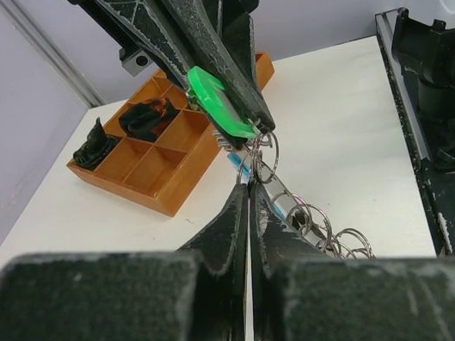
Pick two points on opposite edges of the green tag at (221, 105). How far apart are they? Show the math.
True size: about 3.1 cm
Endpoints: (188, 72), (253, 137)
Size in pixels = sqrt((253 - 188)^2 + (137 - 72)^2) = 92 px
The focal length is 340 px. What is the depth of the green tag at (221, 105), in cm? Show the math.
Distance from the camera = focal length * true size / size in pixels = 340 * 3.1 / 92 = 11.5 cm
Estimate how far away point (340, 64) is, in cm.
61.2
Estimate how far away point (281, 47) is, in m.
0.742
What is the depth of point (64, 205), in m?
0.616
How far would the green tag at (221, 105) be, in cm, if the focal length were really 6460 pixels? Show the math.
Distance from the camera = focal length * true size / size in pixels = 6460 * 3.1 / 92 = 217.7 cm
